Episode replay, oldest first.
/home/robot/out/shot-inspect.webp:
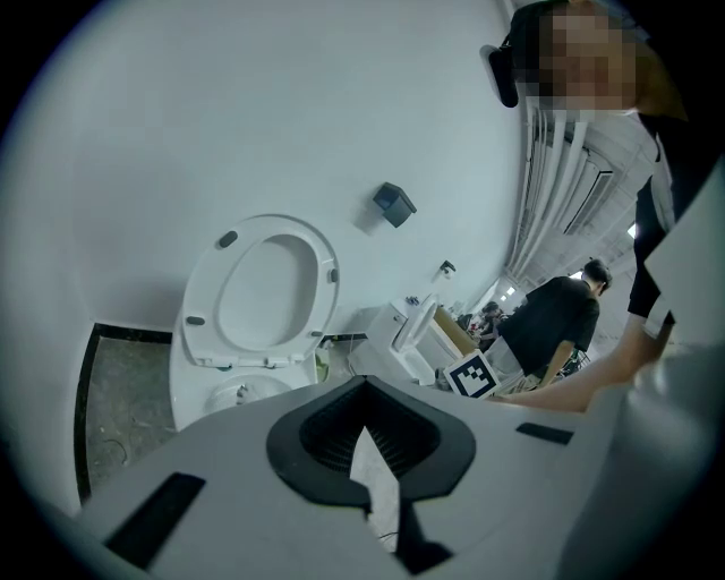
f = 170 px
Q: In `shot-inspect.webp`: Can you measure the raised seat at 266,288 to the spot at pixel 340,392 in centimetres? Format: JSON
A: {"result_cm": 38.8}
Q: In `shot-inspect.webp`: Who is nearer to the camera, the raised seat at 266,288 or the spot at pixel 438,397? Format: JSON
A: {"result": "spot at pixel 438,397"}
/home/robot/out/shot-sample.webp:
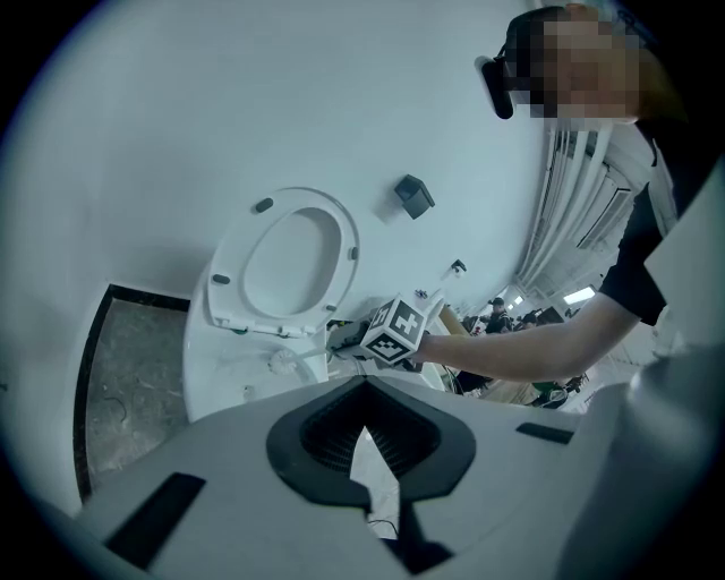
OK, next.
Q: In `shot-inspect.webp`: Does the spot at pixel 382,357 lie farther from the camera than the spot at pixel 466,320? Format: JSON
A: {"result": false}
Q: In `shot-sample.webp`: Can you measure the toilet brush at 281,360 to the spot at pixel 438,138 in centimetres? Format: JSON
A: {"result_cm": 116.7}
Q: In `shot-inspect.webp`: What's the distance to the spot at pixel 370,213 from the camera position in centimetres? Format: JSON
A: {"result_cm": 79.4}
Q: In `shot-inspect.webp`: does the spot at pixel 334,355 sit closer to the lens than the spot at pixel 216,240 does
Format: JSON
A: {"result": false}
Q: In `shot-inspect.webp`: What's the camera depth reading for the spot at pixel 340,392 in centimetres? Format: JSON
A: {"result_cm": 8.2}
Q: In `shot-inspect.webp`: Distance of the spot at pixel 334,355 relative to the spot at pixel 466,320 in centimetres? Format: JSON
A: {"result_cm": 197.6}
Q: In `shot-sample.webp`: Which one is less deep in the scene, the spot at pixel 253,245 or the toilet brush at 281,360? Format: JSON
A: {"result": "spot at pixel 253,245"}
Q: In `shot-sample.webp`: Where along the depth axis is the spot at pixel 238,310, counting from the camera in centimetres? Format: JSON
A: {"result_cm": 39.1}
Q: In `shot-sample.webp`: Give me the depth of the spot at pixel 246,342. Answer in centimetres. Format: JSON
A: {"result_cm": 42.8}
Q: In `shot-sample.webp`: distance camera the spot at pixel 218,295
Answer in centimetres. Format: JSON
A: {"result_cm": 33.9}
